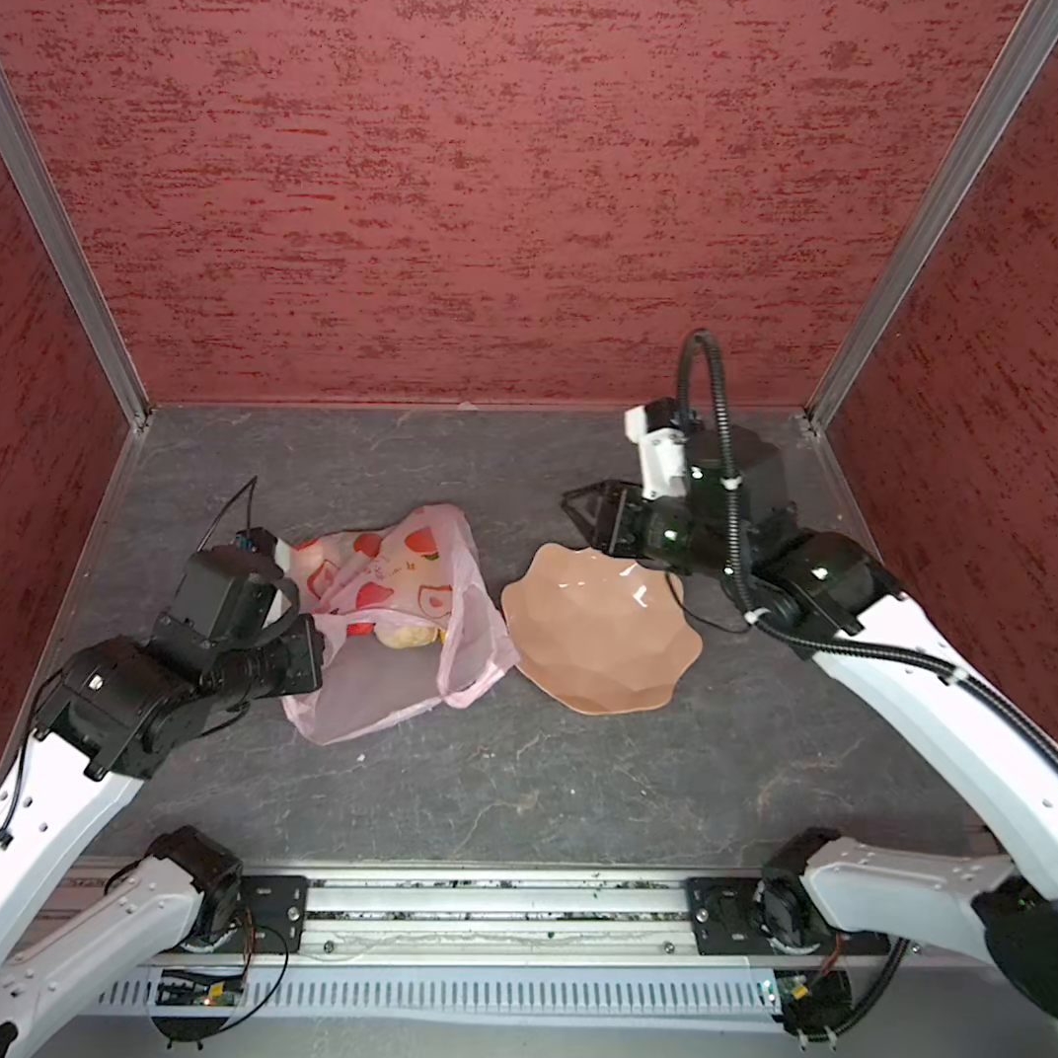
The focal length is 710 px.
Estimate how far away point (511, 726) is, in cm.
88.8
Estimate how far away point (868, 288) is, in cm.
108.7
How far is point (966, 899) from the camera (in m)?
0.489
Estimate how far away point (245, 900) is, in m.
0.760
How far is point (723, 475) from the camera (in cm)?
51.1
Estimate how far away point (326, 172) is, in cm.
93.7
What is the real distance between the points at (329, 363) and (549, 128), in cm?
50.9
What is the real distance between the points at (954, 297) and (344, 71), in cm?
84.6
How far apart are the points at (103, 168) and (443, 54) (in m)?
0.470
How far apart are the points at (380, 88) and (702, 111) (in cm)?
39.5
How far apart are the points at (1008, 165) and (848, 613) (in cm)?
74.1
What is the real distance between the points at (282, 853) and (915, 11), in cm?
117.5
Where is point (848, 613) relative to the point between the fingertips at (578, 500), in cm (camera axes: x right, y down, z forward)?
13.5, 6.7, -25.2
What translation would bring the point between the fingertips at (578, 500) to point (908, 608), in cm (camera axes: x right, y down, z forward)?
17.8, 6.5, -24.6
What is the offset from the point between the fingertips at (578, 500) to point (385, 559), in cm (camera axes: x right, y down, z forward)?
-21.7, 8.4, 21.3
